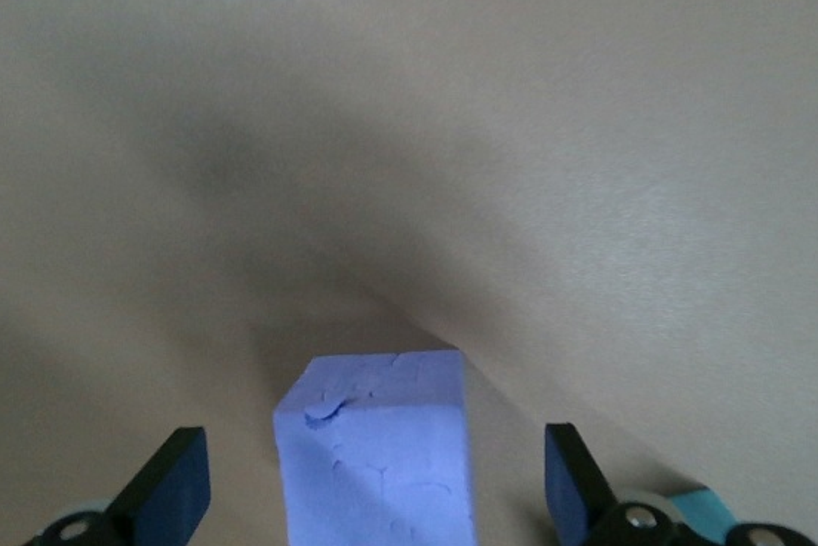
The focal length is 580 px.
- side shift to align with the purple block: Left by 0.2 cm
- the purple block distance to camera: 16.7 cm
